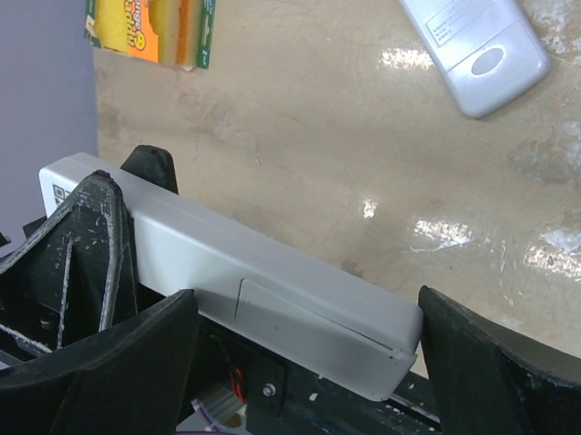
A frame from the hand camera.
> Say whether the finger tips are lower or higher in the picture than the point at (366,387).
Higher
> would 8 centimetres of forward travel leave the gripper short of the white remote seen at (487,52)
Yep
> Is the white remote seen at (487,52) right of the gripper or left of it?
Right
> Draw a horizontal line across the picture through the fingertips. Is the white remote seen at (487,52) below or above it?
Above
